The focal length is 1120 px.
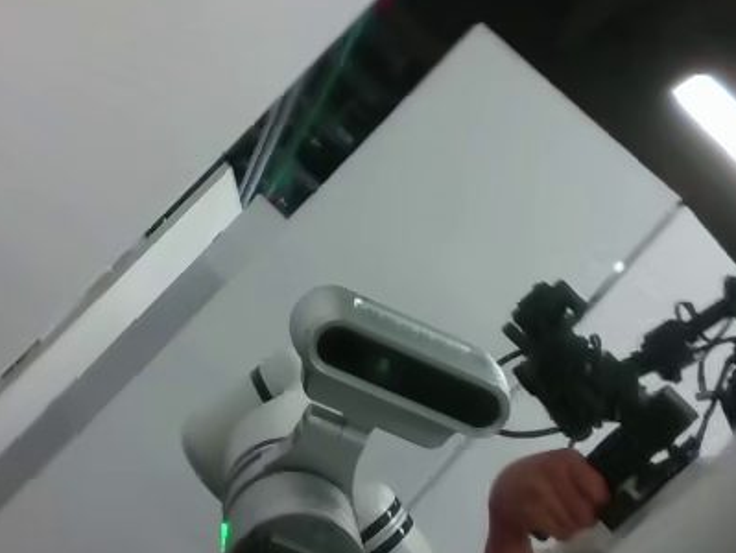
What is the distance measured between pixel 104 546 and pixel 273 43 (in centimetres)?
70.4

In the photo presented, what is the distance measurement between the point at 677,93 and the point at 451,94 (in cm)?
248.4

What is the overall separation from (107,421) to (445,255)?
1.613 ft

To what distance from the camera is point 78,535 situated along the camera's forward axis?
4.338 ft

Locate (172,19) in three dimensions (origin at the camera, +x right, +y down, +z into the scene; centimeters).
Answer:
(-15.4, -20.2, 89.0)

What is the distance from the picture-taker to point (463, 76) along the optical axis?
1.569 m

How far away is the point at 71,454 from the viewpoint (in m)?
1.341

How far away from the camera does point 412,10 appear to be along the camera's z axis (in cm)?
477.6

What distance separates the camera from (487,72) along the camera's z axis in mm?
1580

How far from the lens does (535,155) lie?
1.568 metres

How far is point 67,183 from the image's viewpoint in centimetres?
85.7

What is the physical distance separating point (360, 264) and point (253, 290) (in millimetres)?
146

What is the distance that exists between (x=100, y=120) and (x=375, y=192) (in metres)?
0.668

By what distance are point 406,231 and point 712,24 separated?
299.7 cm

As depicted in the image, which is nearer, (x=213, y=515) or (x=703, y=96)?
(x=213, y=515)

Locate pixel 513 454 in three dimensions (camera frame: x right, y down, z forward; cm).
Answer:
(19.2, 23.5, 148.4)

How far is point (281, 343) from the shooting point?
1427 mm

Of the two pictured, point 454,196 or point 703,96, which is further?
point 703,96

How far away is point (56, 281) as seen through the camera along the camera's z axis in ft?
2.786

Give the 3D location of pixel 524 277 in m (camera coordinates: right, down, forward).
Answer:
(0.210, 0.002, 1.524)
